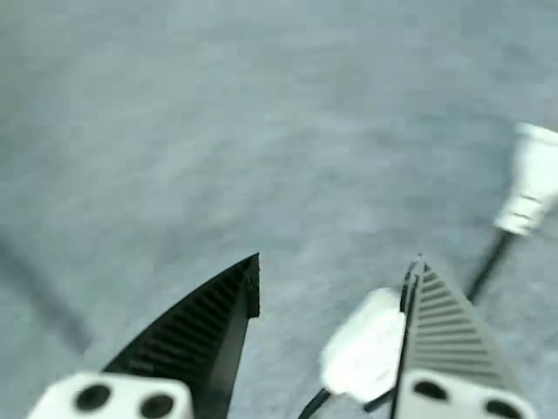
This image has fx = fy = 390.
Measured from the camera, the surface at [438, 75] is 13.2 cm away.
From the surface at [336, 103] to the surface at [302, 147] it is 2.0 cm.
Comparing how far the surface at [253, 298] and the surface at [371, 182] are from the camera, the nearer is the surface at [253, 298].
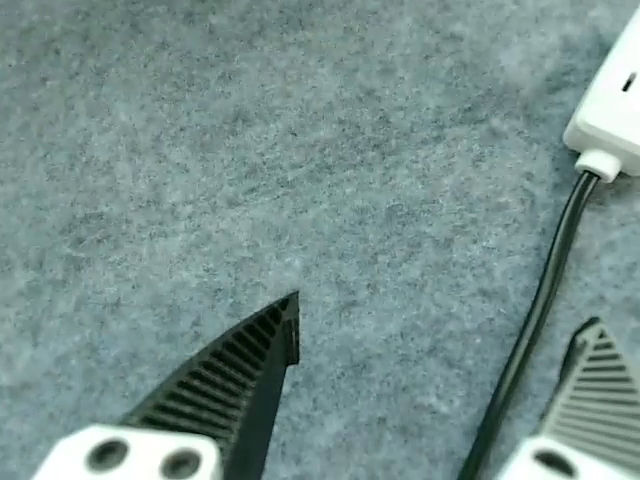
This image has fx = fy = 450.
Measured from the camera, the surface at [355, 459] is 14.2 cm away.
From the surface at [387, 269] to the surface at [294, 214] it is 3.9 cm.
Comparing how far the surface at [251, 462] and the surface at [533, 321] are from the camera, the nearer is the surface at [251, 462].
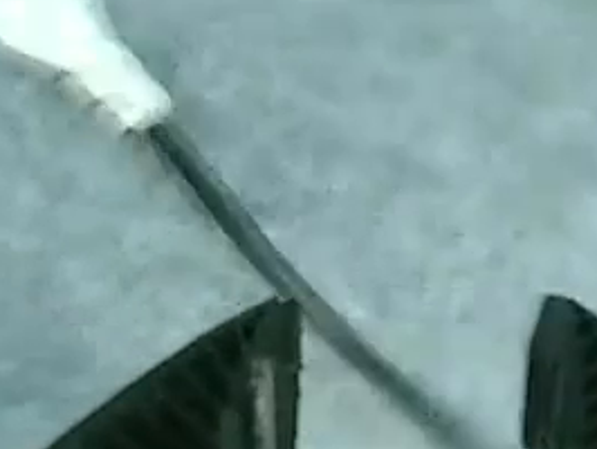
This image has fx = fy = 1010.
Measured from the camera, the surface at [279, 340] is 12.1 cm away.
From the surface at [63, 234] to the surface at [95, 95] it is 3.4 cm.
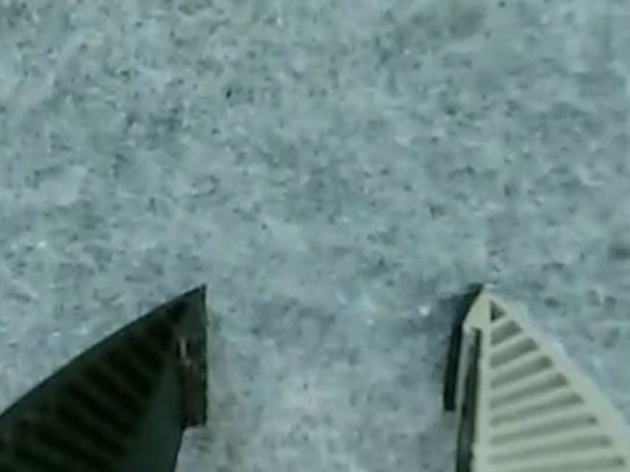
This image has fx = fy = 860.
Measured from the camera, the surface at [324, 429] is 12.6 cm away.
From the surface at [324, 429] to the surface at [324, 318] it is 1.7 cm.
